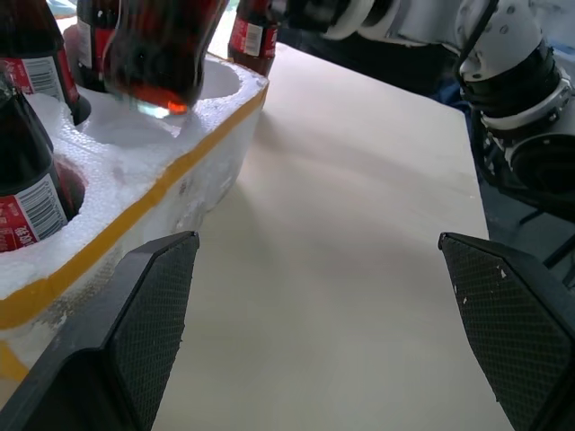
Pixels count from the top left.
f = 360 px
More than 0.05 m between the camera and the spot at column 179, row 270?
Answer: yes
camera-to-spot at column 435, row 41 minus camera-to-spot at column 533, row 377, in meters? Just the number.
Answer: 0.196
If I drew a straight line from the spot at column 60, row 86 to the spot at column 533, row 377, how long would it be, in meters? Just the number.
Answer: 0.267
